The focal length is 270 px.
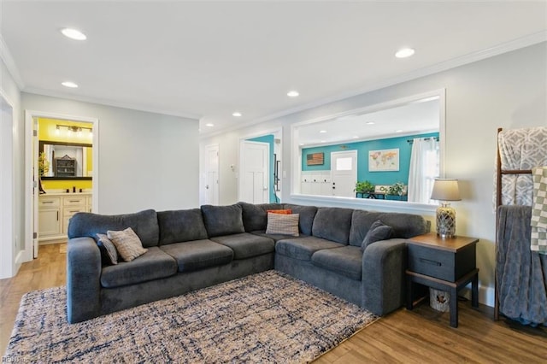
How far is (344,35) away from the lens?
2434 mm

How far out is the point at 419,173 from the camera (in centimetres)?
695

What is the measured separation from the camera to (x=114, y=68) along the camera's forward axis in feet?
10.6

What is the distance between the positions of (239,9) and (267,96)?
2272 mm

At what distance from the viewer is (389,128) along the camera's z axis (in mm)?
6703

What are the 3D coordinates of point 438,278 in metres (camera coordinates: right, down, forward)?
(1.48, 0.86, 2.44)

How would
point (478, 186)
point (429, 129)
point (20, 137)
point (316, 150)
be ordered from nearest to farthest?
point (478, 186)
point (20, 137)
point (429, 129)
point (316, 150)

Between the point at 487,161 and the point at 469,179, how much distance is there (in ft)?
0.78

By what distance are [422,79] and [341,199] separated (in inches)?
76.5

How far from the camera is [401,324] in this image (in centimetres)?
239

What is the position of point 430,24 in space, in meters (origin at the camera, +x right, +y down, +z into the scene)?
(1.30, -1.31, 2.27)

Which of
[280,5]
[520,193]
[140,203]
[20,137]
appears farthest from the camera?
[140,203]

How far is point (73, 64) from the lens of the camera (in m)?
3.12

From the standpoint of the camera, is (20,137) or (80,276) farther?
(20,137)

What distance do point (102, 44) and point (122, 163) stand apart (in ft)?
8.50

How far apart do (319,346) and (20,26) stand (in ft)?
11.7

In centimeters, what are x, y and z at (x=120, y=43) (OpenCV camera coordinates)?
(-145, -132, 259)

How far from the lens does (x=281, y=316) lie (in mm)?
2463

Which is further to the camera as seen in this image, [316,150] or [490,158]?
[316,150]

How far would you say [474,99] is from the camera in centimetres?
284

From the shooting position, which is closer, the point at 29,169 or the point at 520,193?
the point at 520,193

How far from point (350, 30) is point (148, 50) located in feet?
6.44

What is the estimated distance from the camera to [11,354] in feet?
6.27
